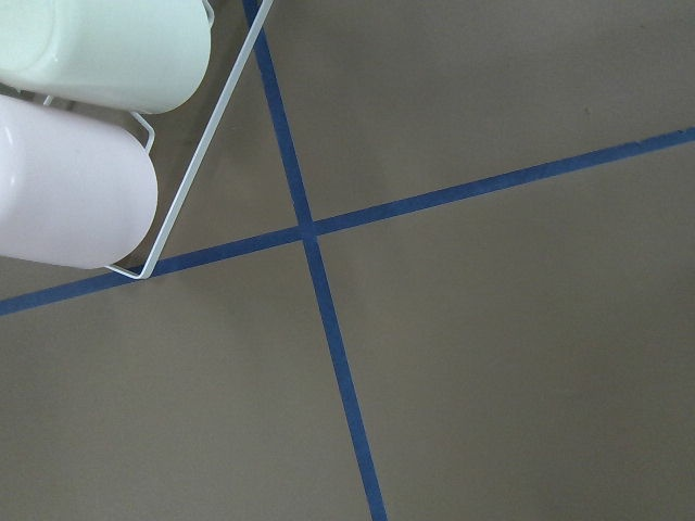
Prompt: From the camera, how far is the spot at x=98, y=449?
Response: around 33.2 cm

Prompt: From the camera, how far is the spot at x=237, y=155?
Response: around 33.9 cm

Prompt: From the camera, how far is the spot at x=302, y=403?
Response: around 33.6 cm

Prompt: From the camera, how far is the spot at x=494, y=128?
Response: around 34.3 cm

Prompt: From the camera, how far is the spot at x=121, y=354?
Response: around 33.4 cm

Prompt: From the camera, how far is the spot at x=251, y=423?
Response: around 33.4 cm

